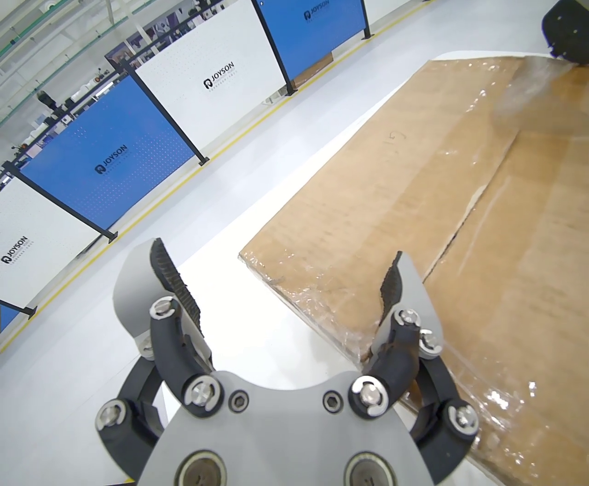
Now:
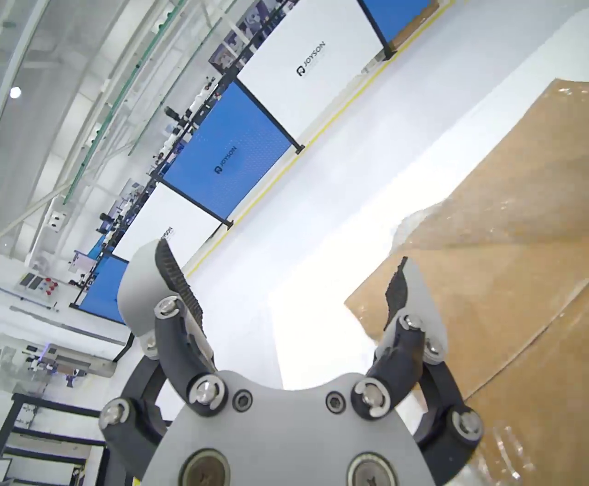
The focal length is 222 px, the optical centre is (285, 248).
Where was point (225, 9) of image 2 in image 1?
[132, 10]
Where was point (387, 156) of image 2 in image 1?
[287, 175]
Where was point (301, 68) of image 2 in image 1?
[208, 81]
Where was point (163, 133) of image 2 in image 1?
[32, 124]
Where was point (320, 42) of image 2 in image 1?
[229, 62]
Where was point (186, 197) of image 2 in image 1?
[52, 200]
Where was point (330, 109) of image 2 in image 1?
[236, 128]
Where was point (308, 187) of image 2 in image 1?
[212, 198]
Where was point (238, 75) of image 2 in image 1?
[136, 71]
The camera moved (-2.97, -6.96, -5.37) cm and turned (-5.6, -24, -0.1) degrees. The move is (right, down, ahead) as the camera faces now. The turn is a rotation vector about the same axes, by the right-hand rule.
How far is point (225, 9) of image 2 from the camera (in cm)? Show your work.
Same point in image 1: (132, 10)
Lens distortion: too large to triangulate
Estimated depth ≈ 496.7 cm
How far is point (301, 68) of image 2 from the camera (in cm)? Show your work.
Same point in image 1: (208, 81)
Lens distortion: too large to triangulate
Estimated depth ≈ 230.3 cm
